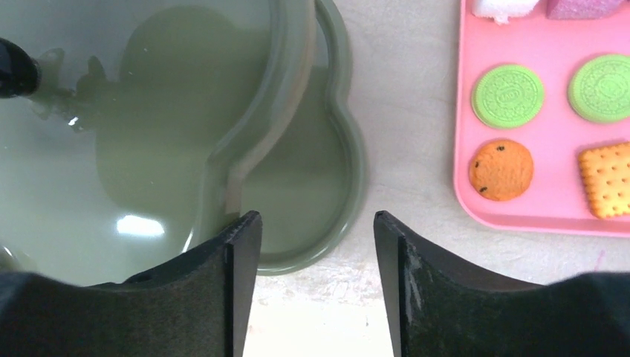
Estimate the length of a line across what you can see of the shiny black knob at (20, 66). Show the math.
Real size ≈ 2.0 cm
Edges: (20, 47), (20, 95)
Size in pixels = 95 − 47 = 48 px
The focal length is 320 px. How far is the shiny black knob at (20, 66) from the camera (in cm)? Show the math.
Depth = focal length × real size ÷ size in pixels = 320 × 2.0 ÷ 48 = 13.3 cm
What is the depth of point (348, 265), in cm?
25.5
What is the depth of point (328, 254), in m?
0.26
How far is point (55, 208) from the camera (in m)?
0.15
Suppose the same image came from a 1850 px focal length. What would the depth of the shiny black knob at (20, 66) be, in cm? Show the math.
Depth = focal length × real size ÷ size in pixels = 1850 × 2.0 ÷ 48 = 77.1 cm
